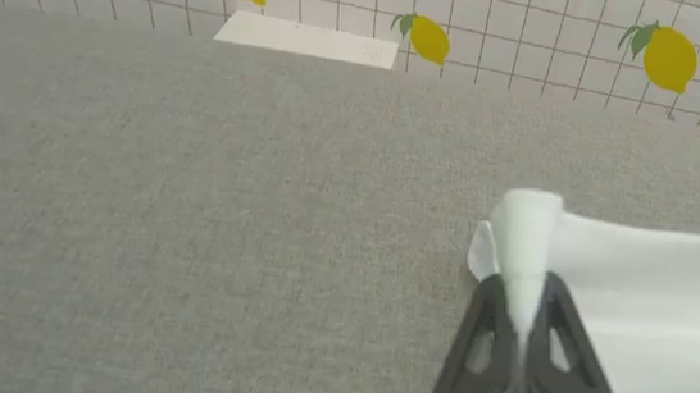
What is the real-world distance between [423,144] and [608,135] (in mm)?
118

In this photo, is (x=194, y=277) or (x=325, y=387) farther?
(x=194, y=277)

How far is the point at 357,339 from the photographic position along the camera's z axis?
0.22m

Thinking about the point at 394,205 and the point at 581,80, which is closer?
the point at 394,205

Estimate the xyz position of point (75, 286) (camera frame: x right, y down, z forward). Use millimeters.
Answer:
(-91, 31, 235)

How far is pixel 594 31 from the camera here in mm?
830

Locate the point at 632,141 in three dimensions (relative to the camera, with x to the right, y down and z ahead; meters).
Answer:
(0.164, -0.034, 0.346)

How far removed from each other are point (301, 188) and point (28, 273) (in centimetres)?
10.3

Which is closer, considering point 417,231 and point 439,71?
point 417,231

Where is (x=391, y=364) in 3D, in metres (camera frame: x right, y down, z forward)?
(0.014, 0.056, 0.211)

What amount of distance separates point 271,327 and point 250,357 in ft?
0.04

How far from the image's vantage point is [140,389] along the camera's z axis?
8.00 inches

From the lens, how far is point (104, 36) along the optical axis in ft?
1.29

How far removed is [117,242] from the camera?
0.825 ft

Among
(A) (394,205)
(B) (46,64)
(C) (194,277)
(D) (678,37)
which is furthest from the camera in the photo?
(D) (678,37)

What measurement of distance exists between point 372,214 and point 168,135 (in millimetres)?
102

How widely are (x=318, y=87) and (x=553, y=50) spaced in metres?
0.59

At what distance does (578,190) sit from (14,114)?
25.7cm

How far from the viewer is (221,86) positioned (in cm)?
35.3

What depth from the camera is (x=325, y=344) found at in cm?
21.7

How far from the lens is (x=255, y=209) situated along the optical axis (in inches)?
10.63

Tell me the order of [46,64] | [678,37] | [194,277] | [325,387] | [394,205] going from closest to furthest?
[325,387] → [194,277] → [394,205] → [46,64] → [678,37]

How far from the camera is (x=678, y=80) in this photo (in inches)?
33.18
